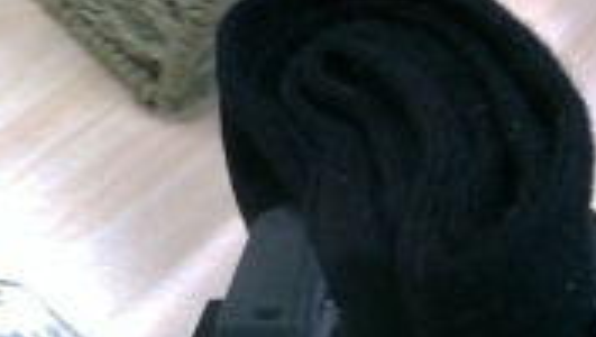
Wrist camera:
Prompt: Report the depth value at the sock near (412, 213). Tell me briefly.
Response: Depth: 7.4 centimeters.

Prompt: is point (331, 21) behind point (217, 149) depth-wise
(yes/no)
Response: no

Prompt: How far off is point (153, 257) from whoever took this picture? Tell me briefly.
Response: 17.0 centimeters, roughly.

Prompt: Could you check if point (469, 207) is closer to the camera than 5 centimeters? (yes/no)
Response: no

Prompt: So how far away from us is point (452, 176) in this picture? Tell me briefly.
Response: 7.5 centimeters from the camera.

